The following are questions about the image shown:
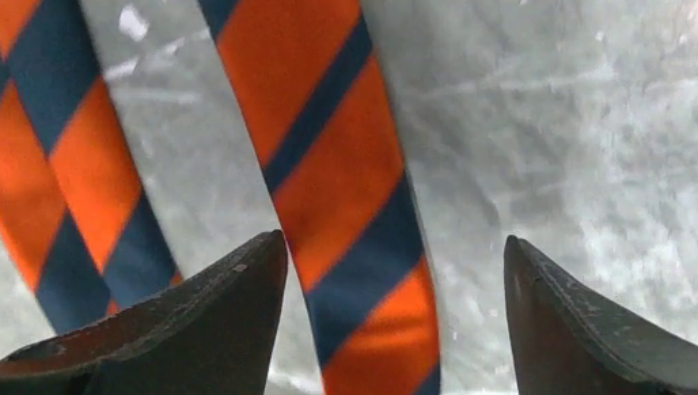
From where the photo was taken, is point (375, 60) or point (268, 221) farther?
point (268, 221)

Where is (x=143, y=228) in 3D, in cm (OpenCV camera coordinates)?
(-5.7, 0.9, 17.3)

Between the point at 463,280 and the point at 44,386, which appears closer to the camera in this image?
the point at 44,386

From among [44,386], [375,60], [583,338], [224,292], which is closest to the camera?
[44,386]

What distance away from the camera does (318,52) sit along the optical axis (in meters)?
0.139

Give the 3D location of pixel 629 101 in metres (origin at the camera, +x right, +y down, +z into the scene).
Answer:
(0.069, -0.024, 0.135)

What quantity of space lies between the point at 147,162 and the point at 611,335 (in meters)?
0.127

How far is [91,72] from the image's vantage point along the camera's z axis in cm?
15.4

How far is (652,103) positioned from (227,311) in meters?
0.108

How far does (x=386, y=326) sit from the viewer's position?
17.4 cm

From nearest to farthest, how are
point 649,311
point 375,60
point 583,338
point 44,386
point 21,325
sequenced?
point 44,386 → point 583,338 → point 375,60 → point 649,311 → point 21,325

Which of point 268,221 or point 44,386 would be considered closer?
point 44,386

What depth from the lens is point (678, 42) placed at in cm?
12.7

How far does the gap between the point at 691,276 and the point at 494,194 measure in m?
0.062

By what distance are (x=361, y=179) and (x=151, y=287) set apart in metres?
0.073

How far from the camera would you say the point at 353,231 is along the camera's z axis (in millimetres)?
160

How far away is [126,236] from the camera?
0.173 metres

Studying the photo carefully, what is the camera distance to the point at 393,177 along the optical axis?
15.2 cm

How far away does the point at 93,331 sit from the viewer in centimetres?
9.1

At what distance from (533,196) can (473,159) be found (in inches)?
0.76

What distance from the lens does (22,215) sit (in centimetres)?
17.5

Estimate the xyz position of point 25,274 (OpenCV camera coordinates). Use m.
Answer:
(-0.095, 0.023, 0.185)
